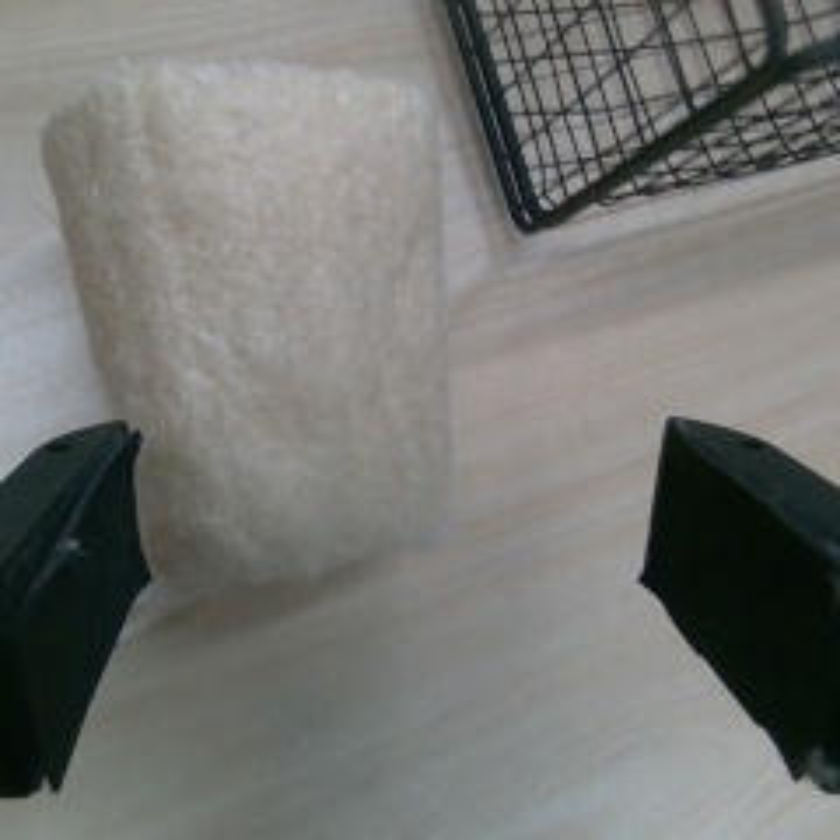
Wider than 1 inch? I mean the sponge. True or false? True
